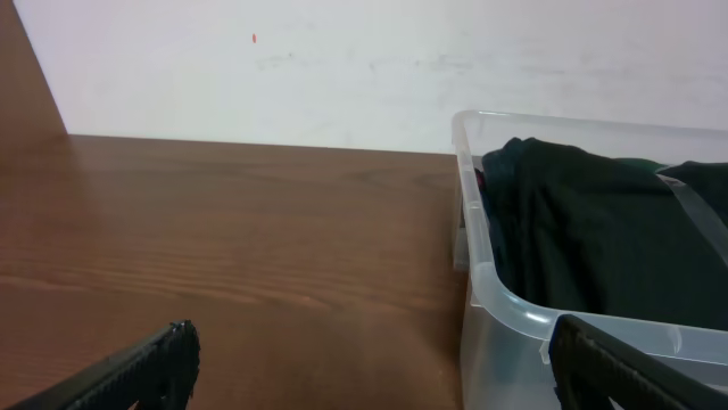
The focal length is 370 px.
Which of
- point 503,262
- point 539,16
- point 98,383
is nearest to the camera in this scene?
point 98,383

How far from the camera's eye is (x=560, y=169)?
0.721ft

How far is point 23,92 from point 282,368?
0.635 meters

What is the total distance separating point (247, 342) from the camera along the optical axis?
0.943 feet

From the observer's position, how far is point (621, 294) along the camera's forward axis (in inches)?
6.25

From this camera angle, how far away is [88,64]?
58.2 cm

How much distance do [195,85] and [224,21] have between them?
11.5 centimetres

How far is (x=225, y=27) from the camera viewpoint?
54.1 cm

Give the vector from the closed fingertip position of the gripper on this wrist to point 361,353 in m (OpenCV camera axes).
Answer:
(-0.003, 0.079, 0.186)

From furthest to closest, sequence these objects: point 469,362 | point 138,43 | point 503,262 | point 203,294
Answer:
point 138,43 > point 203,294 > point 469,362 > point 503,262

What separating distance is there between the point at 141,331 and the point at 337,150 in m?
0.396

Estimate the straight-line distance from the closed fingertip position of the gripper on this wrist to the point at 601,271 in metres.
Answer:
0.127

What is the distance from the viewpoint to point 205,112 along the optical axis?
607mm

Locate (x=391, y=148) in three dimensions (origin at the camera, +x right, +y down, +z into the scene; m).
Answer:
(0.042, -0.096, 0.618)

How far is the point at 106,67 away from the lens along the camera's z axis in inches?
22.95

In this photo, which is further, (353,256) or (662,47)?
(662,47)

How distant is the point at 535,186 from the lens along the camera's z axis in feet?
0.699

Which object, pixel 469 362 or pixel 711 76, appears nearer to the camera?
pixel 469 362

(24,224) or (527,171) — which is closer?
(527,171)

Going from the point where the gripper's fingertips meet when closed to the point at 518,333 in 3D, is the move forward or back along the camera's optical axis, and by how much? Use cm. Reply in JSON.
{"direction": "forward", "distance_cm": 6.8}

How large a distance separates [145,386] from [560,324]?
0.098 metres

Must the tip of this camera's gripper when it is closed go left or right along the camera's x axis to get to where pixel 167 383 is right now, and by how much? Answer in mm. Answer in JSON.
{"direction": "left", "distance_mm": 45}

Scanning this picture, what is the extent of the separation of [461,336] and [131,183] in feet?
1.521

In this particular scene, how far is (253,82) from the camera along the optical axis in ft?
1.896

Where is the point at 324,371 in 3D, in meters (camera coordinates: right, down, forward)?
(-0.030, 0.120, 0.267)

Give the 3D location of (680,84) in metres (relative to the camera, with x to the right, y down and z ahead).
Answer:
(0.467, -0.180, 0.543)

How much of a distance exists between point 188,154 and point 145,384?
1.883 ft
